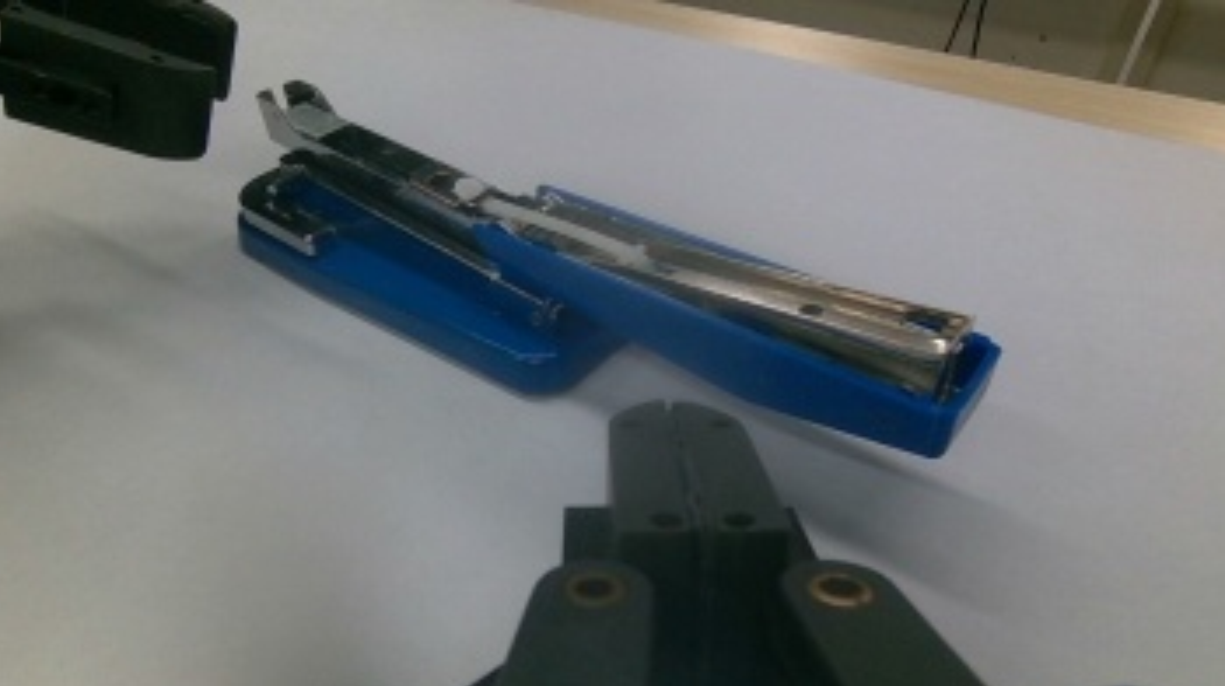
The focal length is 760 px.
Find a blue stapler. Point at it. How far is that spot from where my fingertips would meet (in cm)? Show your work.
Where the fingertips would meet: pixel (660, 463), depth ≈ 11.2 cm
Blue stapler: pixel (523, 281), depth ≈ 18.0 cm
Forward = object depth − fingertip depth = 18.0 − 11.2 = 6.8 cm
Right of the fingertips ≈ -2.7 cm
Down from the fingertips ≈ -3.9 cm
Total distance = √(forward² + right² + down²) = √(6.8² + (-2.7)² + (-3.9)²) = 8.3 cm
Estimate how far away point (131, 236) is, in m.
0.245
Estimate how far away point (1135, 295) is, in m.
0.197
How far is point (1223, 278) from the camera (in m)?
0.201
